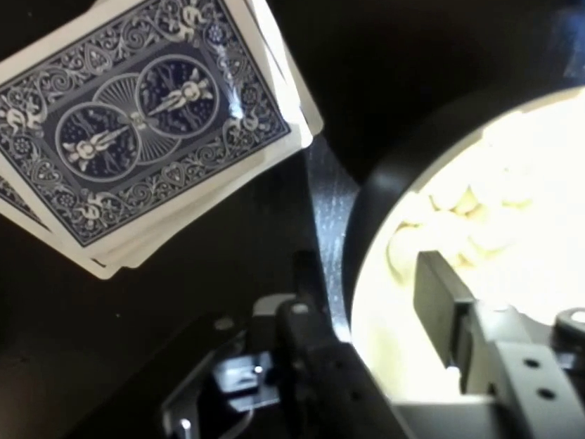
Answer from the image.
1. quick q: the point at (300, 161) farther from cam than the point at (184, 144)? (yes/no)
Yes
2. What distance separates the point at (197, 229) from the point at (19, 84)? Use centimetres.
About 7.6 cm
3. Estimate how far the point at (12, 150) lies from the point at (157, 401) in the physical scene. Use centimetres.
About 9.9 cm
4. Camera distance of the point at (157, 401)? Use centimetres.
About 9.2 cm
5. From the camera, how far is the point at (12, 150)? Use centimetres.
About 15.1 cm
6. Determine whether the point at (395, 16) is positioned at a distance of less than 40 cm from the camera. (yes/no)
Yes
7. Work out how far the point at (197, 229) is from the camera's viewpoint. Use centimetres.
About 19.1 cm
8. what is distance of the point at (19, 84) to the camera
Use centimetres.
About 14.4 cm
